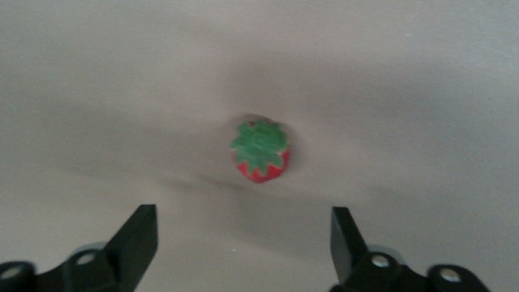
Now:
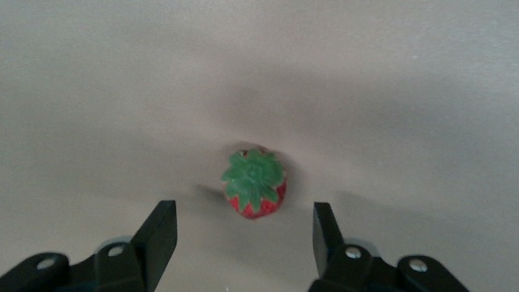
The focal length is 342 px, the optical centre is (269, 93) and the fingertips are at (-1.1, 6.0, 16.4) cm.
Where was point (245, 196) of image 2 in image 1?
[252, 161]
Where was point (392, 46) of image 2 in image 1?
[388, 24]
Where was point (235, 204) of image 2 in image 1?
[242, 169]
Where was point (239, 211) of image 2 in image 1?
[247, 175]
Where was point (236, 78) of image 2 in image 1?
[241, 56]
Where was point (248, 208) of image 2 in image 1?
[255, 172]
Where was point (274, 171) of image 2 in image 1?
[279, 139]
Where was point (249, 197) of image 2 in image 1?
[256, 162]
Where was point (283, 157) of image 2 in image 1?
[287, 128]
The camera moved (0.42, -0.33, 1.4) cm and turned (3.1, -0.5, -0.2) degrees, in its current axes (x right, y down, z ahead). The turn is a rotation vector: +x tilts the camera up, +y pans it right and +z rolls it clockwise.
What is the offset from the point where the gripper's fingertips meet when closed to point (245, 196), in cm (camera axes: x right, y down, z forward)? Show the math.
Same point in image 1: (252, 161)
Lens distortion: small
With the camera's turn undone = (252, 161) rotated by (-3.1, 0.5, 0.2) degrees = (255, 180)
Disparity in y = 180 - 196 = -16 px
Pixels from centre = 180 - 93 = 87 px
Depth = (focal length * move down - pixels from centre * move ahead) / disparity = (342 * (-0.33) - 87 * 1.4) / (-16) = (-112.86 - 121.8) / (-16) = -234.66 / (-16) = 14.7 cm
Right of the camera = (x - centre x) * depth / focal length = (245 - 269) * 14.7 / 342 = -1.0 cm
Down from the camera = (y - centre y) * depth / focal length = (196 - 93) * 14.7 / 342 = 4.4 cm
From the fingertips = (right, down, depth) - fingertips = (-1.0, 4.4, 14.7) - (-1.1, 6.0, 16.4) = (0.1, -1.6, -1.7) cm
Between the fingers? maybe
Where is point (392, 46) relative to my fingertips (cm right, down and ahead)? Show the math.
Same point in image 1: (388, 24)
Lens distortion: small
With the camera's turn undone = (388, 24) rotated by (-3.1, 0.5, 0.2) degrees = (390, 43)
Disparity in y = 43 - 46 = -3 px, too small to triangulate
Estimated depth ≈ 16.2 cm
Right of the camera = (x - centre x) * depth / focal length = (392 - 269) * 16.2 / 342 = 5.8 cm
Down from the camera = (y - centre y) * depth / focal length = (46 - 93) * 16.2 / 342 = -2.2 cm
From the fingertips = (right, down, depth) - fingertips = (5.8, -2.2, 16.2) - (-1.1, 6.0, 16.4) = (6.9, -8.2, -0.2) cm
Between the fingers? no
